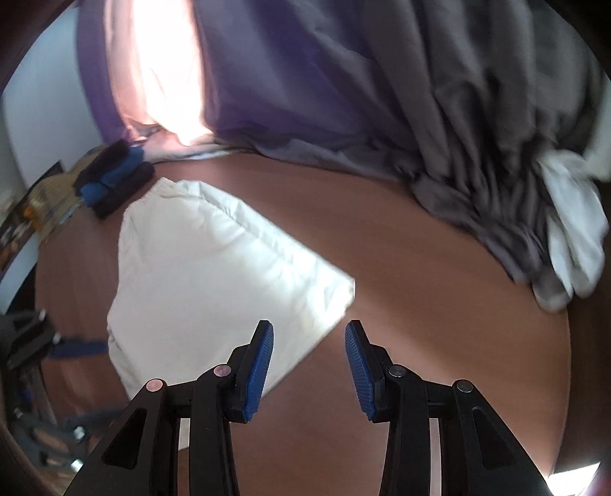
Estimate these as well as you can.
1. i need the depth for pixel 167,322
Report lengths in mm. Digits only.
203
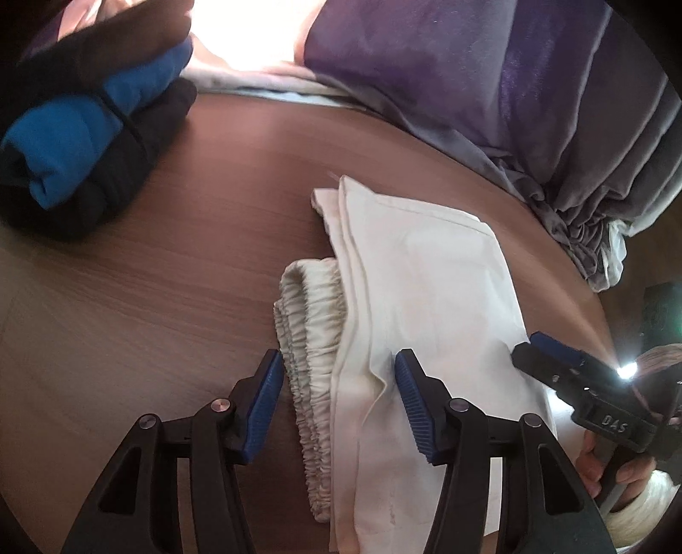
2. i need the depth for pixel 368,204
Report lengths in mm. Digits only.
179
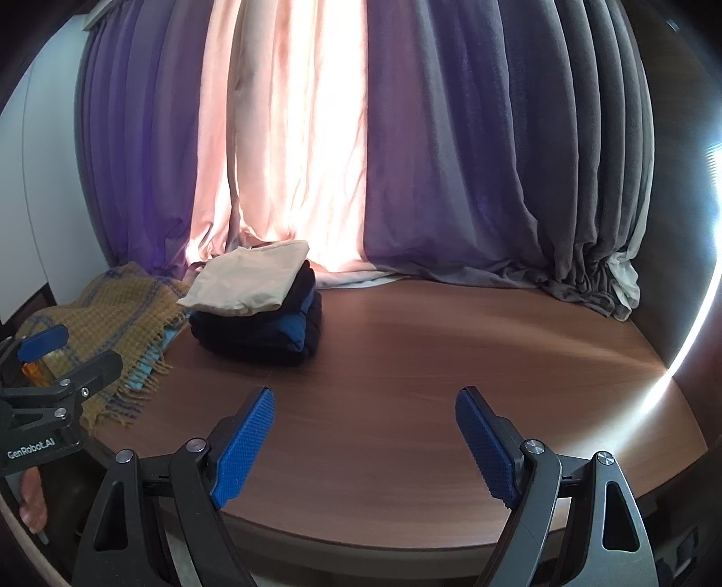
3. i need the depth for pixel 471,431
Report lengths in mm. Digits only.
96
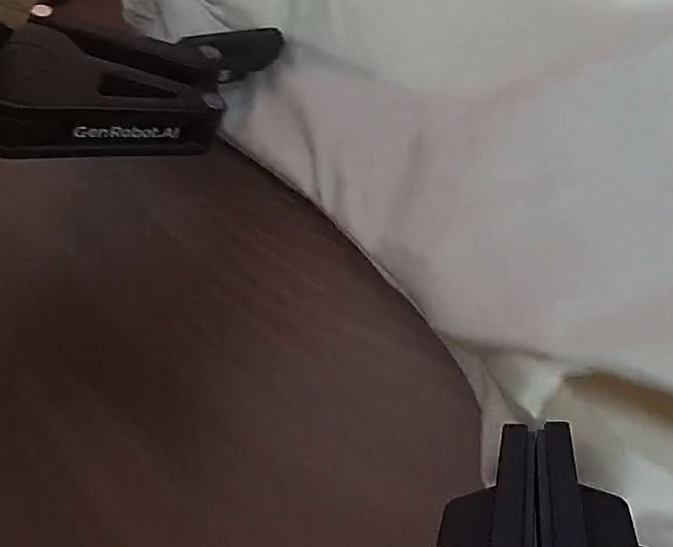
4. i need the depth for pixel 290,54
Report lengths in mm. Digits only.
230
